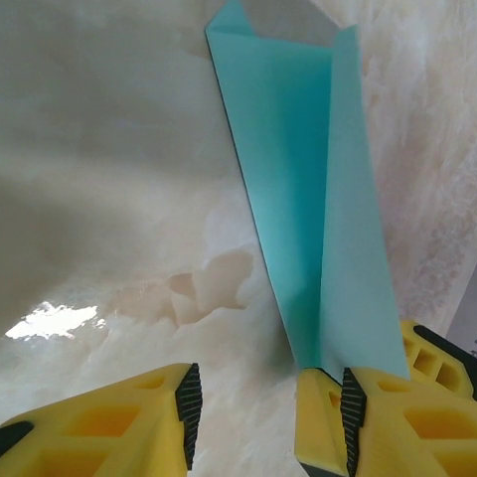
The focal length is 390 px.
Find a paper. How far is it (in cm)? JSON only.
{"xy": [291, 94], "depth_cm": 13.4}
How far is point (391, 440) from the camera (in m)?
0.061
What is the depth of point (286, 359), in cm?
20.9
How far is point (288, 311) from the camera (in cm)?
18.6
